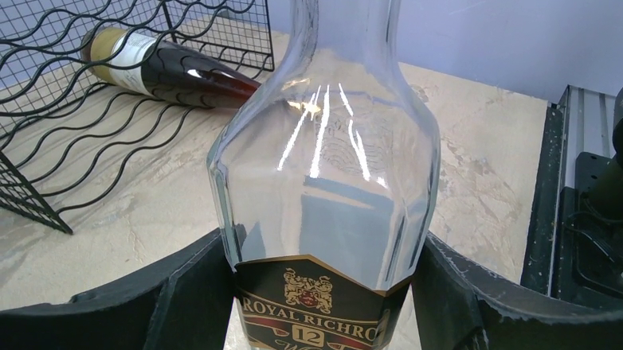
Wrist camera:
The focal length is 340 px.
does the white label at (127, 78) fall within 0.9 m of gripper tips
yes

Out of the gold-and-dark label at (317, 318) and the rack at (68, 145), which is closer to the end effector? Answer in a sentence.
It would be the gold-and-dark label.

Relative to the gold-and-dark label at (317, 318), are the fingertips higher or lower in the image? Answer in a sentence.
In the image, the fingertips appear higher than the gold-and-dark label at (317, 318).

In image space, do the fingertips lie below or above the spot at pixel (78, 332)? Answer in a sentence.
The fingertips appear above the spot at pixel (78, 332) in the camera image.

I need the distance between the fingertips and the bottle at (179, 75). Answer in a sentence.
I'd put it at 0.363 m.

